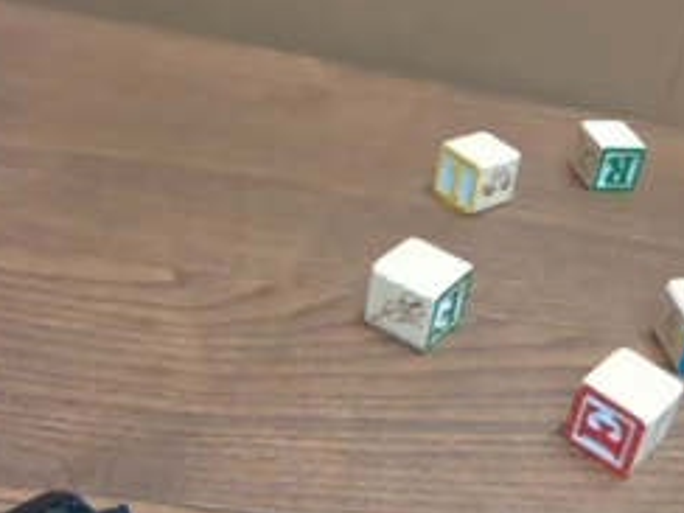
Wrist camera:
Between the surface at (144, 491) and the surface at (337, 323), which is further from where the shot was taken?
The surface at (337, 323)

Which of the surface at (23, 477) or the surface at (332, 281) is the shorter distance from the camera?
The surface at (23, 477)

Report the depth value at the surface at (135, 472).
Approximately 315 mm

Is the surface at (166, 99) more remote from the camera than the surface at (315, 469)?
Yep

